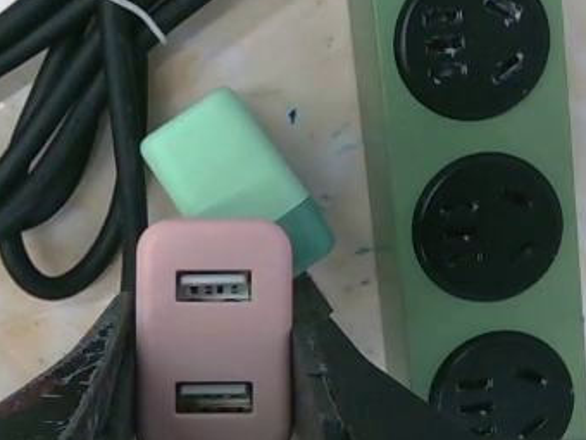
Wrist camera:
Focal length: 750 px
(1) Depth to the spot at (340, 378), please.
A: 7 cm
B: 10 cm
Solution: B
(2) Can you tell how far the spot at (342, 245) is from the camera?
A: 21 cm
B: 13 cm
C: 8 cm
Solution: A
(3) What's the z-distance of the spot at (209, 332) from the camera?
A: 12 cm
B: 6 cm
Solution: A
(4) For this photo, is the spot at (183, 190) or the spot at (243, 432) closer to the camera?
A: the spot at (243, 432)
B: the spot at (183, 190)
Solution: A
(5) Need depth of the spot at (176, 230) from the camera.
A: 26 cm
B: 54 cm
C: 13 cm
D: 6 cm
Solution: C
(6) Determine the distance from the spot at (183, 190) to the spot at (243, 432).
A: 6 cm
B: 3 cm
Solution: A
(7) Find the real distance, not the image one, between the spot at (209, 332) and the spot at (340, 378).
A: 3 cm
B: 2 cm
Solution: A
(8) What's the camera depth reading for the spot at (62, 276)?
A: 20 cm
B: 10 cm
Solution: A
